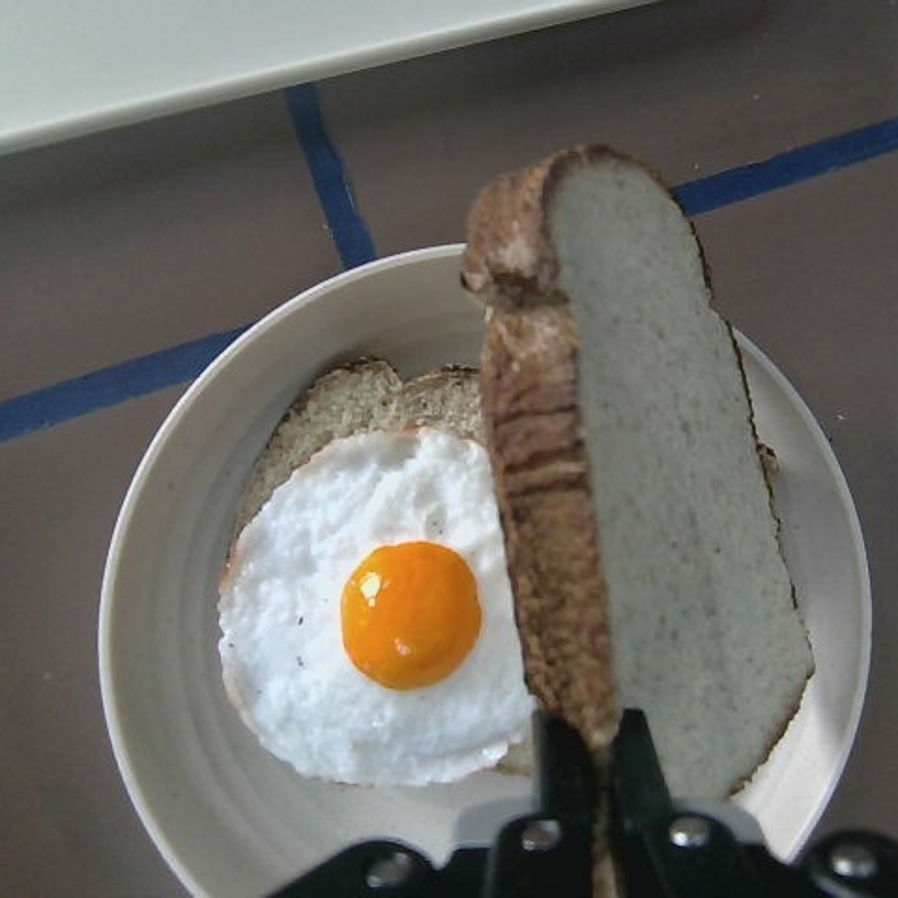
how far away is the plate at pixel column 227, row 812 from the camera in this shot
(in centimeters) Number only.
Answer:
21.8
What depth does the camera see the fried egg at (centimeters)? Number only.
Answer:
20.8
Find the depth of the bread at pixel column 651, row 580. (in centimeters) Number only.
Answer:
14.9
Please estimate the real-world length of the bread at pixel column 651, row 580, taking its longest visible dimension. (in centimeters) Number only.
Answer:
11.4
